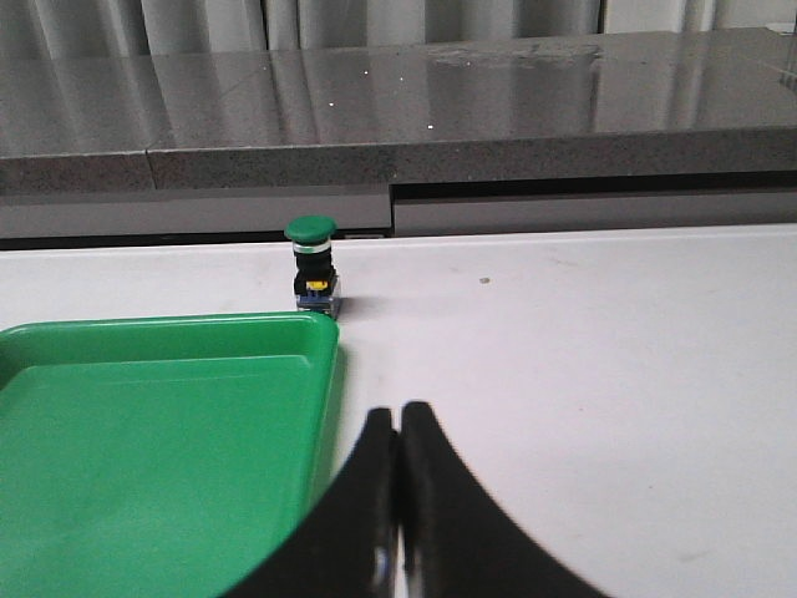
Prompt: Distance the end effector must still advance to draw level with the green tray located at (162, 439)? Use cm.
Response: 21.8 cm

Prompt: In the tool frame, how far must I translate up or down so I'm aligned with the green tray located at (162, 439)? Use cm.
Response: down by 14.8 cm

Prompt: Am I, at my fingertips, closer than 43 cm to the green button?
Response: yes

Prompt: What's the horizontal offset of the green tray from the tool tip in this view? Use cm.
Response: left by 14.5 cm

